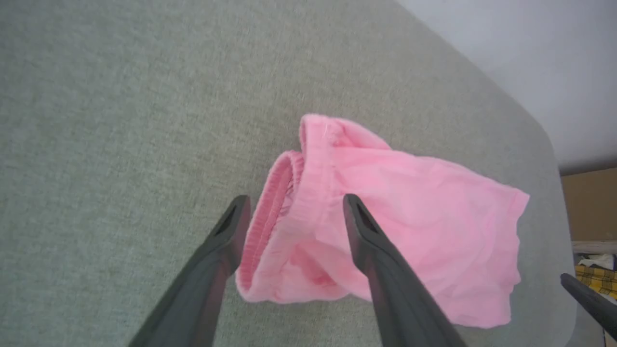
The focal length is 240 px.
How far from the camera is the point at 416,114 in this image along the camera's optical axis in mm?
263

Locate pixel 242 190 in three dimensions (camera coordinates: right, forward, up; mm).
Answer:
(-45, 168, -17)

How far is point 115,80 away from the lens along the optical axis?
0.146 meters

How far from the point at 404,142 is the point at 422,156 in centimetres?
2.7

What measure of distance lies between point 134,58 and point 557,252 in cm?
63.4

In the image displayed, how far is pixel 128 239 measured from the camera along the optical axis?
0.140 m

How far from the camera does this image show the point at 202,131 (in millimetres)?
162

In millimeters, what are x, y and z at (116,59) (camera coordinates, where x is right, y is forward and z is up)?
(-121, 148, 68)

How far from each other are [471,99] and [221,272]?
0.404 m

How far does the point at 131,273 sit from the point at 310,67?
0.655 feet

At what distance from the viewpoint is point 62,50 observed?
0.452ft

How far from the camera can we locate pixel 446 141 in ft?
0.917

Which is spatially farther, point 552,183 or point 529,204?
point 552,183

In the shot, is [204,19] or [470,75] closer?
[204,19]

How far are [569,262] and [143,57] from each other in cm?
69.0

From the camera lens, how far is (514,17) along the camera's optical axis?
0.449 meters

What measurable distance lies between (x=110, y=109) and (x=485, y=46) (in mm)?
688

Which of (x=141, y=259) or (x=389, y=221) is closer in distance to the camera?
(x=141, y=259)

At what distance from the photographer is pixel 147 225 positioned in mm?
144

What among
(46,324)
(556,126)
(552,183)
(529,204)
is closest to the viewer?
(46,324)

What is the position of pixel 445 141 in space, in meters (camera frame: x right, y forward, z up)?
(0.163, 0.279, 0.029)

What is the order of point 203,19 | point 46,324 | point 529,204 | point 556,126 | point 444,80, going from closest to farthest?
point 46,324 → point 203,19 → point 444,80 → point 529,204 → point 556,126

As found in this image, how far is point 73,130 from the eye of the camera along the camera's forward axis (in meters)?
0.134
